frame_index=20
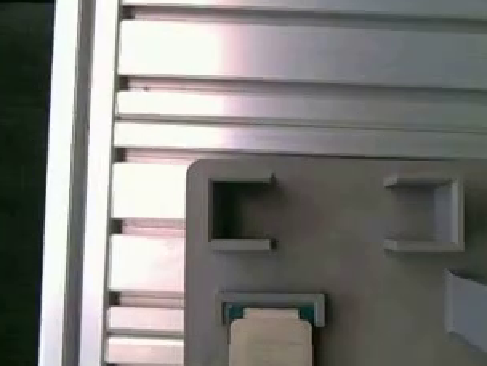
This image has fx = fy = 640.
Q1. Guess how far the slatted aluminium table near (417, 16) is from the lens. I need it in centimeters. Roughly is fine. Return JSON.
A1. {"answer_cm": 35}

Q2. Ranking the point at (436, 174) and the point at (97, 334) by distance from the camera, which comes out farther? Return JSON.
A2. {"answer": "point at (97, 334)"}

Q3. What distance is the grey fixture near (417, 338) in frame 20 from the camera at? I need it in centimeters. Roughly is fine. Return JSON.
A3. {"answer_cm": 34}

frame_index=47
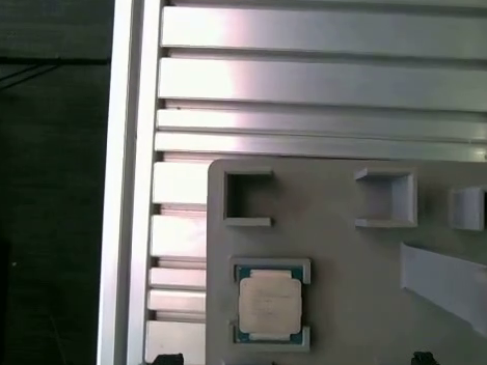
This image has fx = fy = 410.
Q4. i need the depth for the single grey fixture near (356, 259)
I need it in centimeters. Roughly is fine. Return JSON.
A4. {"answer_cm": 29}

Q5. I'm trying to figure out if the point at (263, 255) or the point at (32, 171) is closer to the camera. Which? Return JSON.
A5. {"answer": "point at (263, 255)"}

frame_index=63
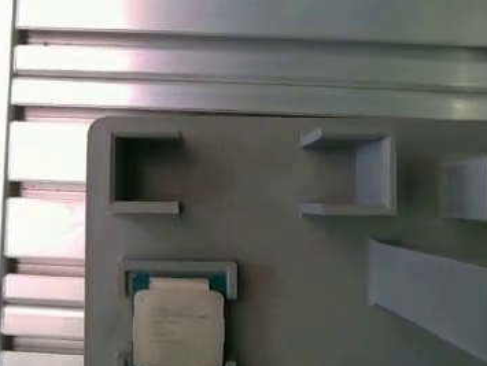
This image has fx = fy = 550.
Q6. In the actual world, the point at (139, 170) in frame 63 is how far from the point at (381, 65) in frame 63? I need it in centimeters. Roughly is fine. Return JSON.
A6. {"answer_cm": 14}

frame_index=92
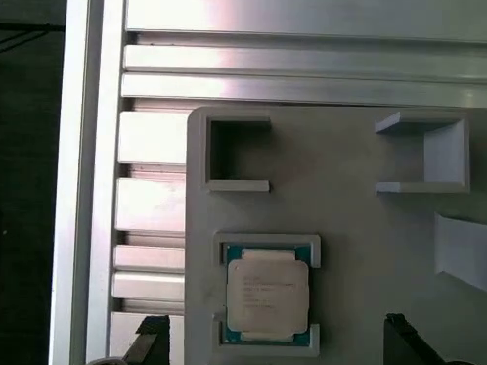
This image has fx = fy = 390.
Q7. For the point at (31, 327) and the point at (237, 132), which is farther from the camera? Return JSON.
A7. {"answer": "point at (31, 327)"}

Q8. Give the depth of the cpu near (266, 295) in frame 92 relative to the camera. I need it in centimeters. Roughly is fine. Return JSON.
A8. {"answer_cm": 21}

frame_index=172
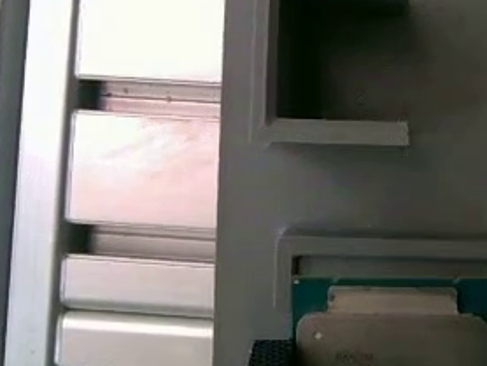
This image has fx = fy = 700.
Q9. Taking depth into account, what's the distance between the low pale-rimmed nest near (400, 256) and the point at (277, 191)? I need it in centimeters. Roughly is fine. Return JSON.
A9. {"answer_cm": 4}

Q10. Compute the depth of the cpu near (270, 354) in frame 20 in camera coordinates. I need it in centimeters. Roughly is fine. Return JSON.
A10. {"answer_cm": 33}

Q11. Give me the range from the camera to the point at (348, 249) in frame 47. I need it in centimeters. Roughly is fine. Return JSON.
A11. {"answer_cm": 29}

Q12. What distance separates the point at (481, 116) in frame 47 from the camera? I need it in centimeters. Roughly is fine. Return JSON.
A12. {"answer_cm": 30}

